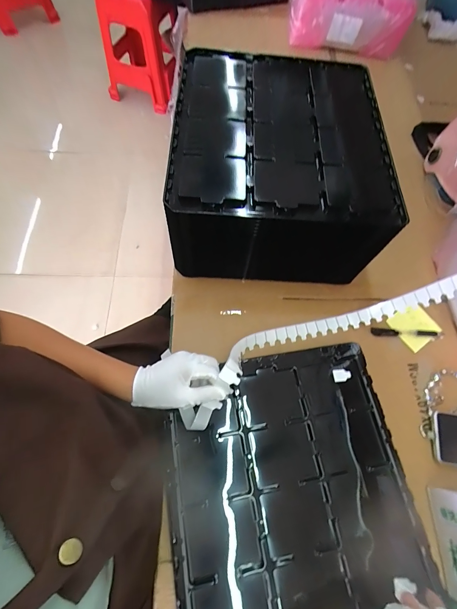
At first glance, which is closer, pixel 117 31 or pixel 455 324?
pixel 455 324

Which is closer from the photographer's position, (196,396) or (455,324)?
(196,396)

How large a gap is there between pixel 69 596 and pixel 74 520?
4.7 centimetres

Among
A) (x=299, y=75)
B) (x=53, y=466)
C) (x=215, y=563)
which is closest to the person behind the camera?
(x=53, y=466)

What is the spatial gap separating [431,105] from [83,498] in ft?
3.803

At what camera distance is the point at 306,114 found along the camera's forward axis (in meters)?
0.488

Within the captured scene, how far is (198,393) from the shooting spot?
412 millimetres

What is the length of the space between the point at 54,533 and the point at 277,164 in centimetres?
50.4

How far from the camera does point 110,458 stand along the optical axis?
31.3cm

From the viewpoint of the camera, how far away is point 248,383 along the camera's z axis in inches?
19.38

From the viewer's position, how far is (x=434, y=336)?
0.552 meters

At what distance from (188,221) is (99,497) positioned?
340mm

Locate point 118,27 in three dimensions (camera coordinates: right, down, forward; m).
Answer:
(-0.505, -1.274, 1.355)

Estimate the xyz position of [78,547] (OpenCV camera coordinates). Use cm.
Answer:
(-11.8, 19.1, 23.2)

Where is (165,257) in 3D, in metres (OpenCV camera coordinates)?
(-0.313, -0.235, 1.460)

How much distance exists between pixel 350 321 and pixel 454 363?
197 millimetres

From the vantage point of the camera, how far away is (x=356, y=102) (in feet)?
1.803

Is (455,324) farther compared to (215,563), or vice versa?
(455,324)

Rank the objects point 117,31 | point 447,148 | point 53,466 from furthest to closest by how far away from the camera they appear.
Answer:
point 117,31, point 447,148, point 53,466

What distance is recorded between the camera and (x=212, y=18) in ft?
2.916

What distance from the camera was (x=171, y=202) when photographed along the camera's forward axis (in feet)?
1.375

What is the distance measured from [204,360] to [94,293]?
3.822 feet

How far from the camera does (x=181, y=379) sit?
40.7cm
